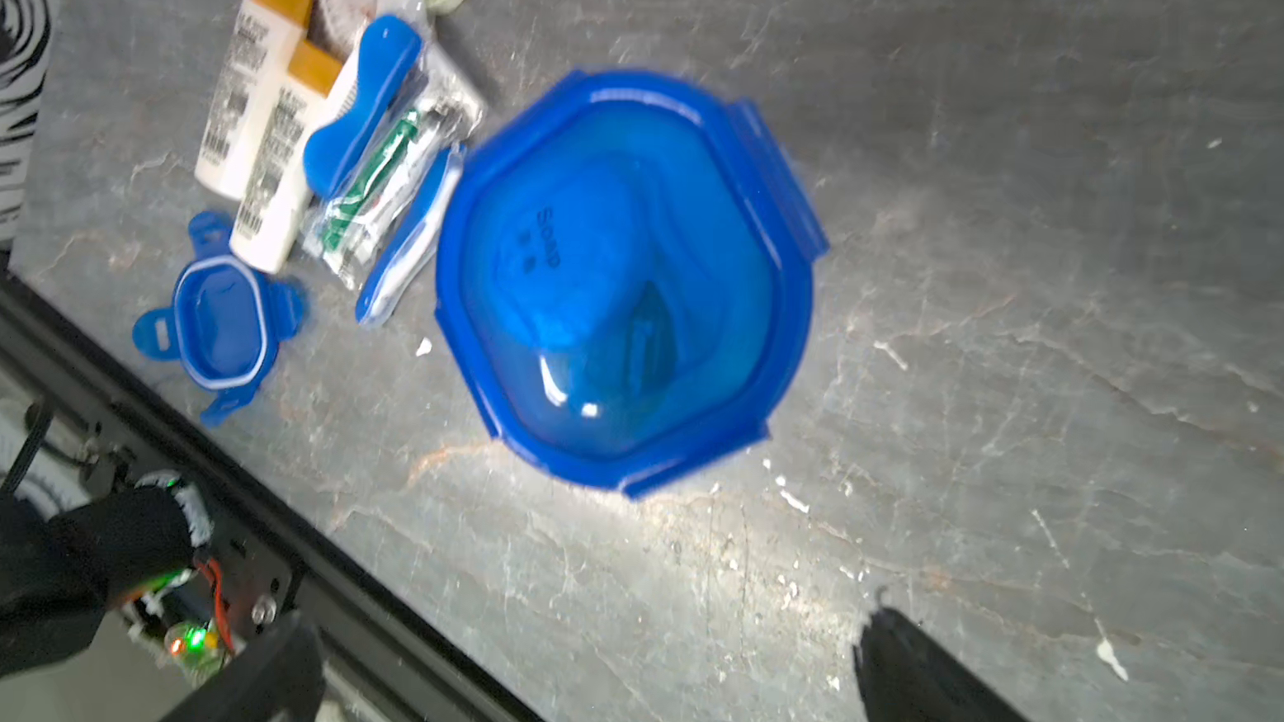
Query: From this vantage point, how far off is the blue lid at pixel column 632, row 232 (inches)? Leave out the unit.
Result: 4.6
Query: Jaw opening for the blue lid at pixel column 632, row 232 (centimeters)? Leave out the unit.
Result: 8.3
